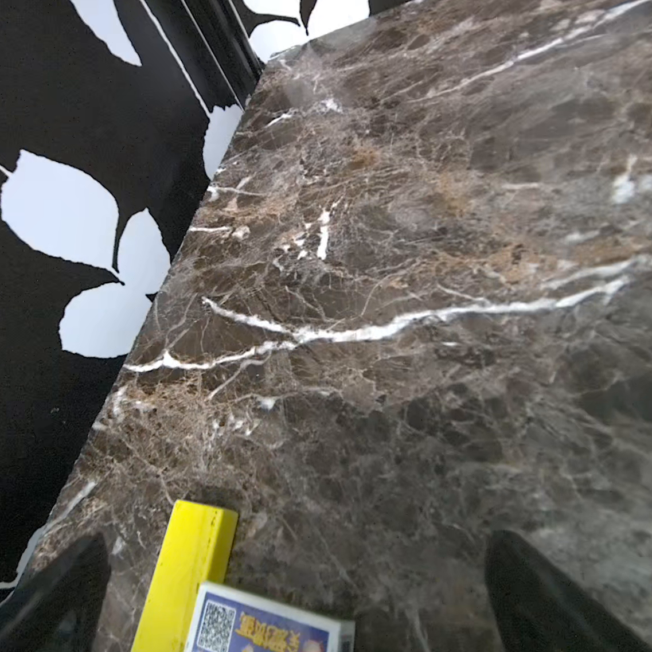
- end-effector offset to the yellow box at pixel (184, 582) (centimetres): 4 left, 7 down and 4 forward
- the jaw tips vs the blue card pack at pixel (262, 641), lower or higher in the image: higher
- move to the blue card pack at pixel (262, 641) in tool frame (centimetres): 1 left, 6 down and 1 forward
